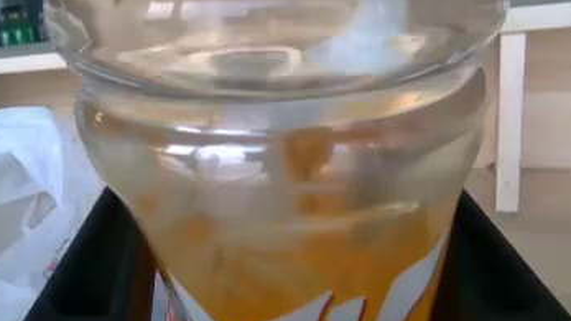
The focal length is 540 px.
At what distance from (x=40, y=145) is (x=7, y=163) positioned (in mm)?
66

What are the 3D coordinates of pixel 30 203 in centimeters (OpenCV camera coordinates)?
(-29.5, 5.0, 60.3)

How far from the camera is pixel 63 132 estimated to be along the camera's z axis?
51.2 centimetres

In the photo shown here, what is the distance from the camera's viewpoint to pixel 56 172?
545 millimetres

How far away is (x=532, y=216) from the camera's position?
49.0cm

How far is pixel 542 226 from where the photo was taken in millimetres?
473

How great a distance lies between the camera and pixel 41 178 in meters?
0.559

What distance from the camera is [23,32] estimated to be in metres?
2.199

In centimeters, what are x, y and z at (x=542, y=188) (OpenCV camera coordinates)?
(24.2, 2.7, 53.4)

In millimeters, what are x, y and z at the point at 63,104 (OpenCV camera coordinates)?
(-325, -82, 772)

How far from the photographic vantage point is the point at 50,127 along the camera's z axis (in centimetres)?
52.5

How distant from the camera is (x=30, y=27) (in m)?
2.222

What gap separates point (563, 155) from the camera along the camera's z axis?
0.568m
